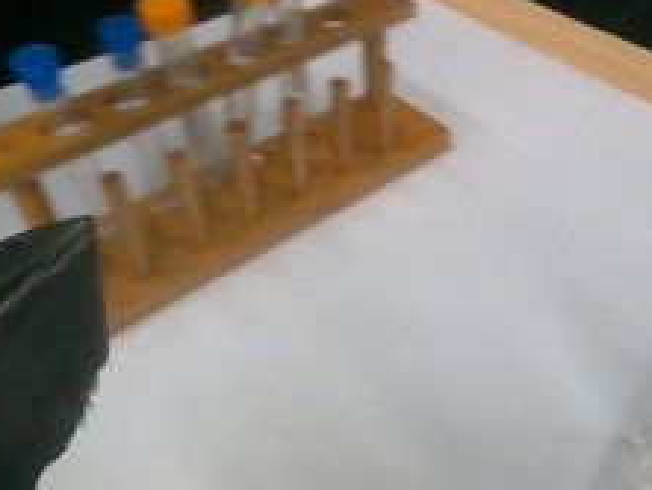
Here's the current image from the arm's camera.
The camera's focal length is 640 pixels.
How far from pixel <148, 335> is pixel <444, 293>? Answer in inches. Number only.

5.5

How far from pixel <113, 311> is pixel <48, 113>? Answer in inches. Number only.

3.6

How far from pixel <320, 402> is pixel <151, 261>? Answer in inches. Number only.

4.3

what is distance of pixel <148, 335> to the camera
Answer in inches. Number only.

12.0

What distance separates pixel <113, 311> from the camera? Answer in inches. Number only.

11.7

